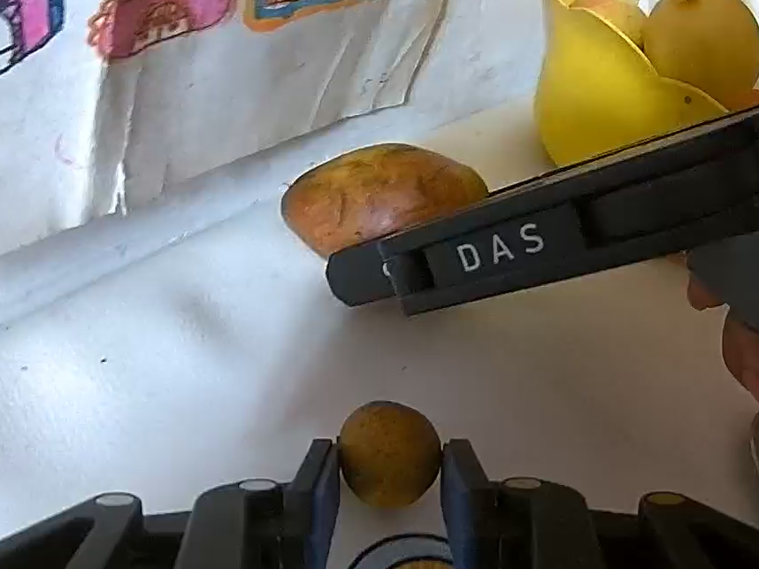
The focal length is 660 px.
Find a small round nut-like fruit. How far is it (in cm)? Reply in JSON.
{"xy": [390, 445], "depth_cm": 13.4}
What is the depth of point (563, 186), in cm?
12.1
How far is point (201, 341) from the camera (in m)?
0.191
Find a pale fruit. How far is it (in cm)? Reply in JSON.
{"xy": [700, 34], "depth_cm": 23.6}
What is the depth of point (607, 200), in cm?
12.0
